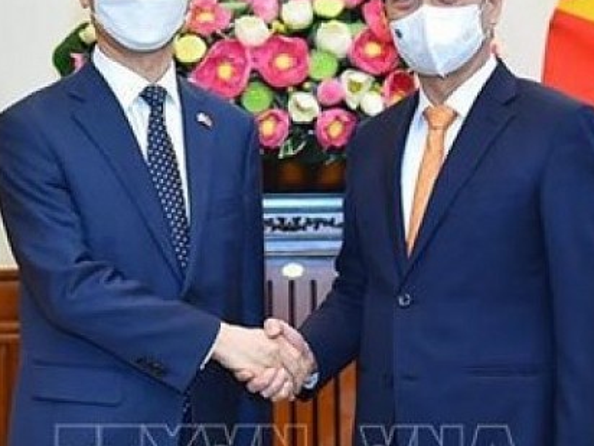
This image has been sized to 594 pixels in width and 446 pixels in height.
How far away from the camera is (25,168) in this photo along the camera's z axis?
7.39ft

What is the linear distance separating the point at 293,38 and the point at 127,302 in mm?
837

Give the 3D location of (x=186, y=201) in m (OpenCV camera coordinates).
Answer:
(-0.15, -0.03, 2.29)

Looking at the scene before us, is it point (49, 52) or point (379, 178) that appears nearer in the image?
point (379, 178)

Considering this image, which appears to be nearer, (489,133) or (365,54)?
(489,133)

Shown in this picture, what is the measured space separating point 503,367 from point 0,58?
7.63 feet

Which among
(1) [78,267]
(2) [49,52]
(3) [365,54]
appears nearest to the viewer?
(1) [78,267]

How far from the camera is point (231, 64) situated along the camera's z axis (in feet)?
9.34

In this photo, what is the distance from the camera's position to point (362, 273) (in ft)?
8.23

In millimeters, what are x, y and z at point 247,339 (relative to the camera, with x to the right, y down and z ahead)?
(-64, 151, 2252)

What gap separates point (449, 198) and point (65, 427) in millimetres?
574

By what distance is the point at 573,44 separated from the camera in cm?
368

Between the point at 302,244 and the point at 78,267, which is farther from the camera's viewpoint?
the point at 302,244

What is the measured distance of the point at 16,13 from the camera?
4253 mm

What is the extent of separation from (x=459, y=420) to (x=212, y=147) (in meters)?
0.48

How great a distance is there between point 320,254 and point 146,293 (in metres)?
0.81

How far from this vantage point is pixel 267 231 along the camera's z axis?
2967 millimetres

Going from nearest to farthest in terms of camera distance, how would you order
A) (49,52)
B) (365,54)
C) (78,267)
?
(78,267), (365,54), (49,52)

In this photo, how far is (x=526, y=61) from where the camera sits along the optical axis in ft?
14.0

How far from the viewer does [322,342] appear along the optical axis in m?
2.47

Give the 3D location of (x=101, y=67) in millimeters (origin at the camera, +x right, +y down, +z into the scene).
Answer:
(-262, -209, 2331)

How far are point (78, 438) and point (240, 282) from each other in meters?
0.32

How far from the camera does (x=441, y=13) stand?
7.48 feet
